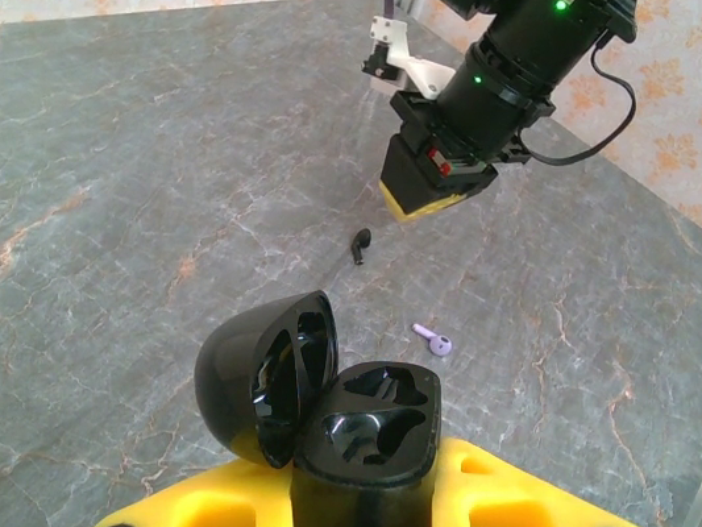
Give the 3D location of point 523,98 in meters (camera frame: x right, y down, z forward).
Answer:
(0.104, -0.100, 0.313)

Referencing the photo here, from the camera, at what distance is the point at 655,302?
19.80 inches

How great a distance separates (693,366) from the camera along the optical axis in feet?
1.499

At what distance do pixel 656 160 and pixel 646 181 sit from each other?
0.103 feet

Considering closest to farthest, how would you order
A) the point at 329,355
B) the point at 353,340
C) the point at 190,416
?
the point at 329,355, the point at 190,416, the point at 353,340

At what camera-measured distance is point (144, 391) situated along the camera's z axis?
1.002 feet

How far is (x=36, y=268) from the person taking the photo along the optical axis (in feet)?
1.115

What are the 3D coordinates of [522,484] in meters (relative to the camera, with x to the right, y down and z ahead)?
(0.023, 0.030, 0.069)

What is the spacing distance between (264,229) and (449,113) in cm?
17.2

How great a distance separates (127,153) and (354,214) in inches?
7.79

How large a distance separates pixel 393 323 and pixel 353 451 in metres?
0.319

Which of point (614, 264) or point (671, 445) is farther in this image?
point (614, 264)

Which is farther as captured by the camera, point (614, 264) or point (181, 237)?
point (614, 264)

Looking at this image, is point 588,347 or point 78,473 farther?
point 588,347

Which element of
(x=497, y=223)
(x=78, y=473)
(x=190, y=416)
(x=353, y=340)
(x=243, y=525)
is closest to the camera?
(x=243, y=525)

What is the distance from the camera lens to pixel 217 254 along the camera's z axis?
1.277 feet

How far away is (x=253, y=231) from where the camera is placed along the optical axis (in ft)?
1.365

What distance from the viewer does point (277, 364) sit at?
7.7 cm

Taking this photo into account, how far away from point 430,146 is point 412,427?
0.280m

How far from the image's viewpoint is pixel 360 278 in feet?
1.358

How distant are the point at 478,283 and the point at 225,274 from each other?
21.4cm

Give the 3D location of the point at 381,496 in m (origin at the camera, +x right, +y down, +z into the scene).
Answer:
(0.004, 0.028, 0.062)

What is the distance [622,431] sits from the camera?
0.386 m
